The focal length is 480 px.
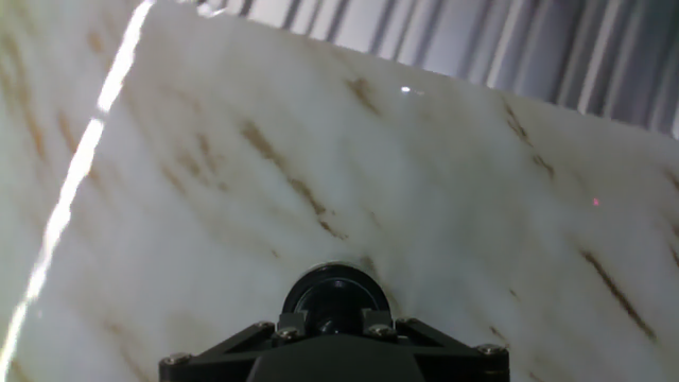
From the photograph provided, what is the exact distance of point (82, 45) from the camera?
1.362 ft

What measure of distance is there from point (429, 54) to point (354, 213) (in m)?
0.151

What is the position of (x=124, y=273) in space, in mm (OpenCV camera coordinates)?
(-178, 71, 392)

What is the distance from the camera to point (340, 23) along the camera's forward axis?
416 mm

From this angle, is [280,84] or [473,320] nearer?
[473,320]

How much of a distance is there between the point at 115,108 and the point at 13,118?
8.7 centimetres

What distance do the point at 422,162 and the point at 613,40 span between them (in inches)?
7.72

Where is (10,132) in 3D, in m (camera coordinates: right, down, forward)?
(-0.282, -0.046, 0.407)

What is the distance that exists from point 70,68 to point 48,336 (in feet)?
0.734

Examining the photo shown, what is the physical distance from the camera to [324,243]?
39.3 centimetres

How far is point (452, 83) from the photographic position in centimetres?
40.6

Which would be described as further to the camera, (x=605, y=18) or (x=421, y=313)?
(x=605, y=18)

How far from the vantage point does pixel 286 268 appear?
391mm

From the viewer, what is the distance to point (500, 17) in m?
0.415

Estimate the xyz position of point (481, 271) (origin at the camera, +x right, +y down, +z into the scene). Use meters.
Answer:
(0.112, 0.068, 0.387)

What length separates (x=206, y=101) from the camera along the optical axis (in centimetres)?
40.8

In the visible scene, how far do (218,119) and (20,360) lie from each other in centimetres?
25.0

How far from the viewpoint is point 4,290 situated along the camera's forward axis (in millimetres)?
392

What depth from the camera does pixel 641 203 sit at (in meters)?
0.391

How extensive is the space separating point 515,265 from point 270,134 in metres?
0.228
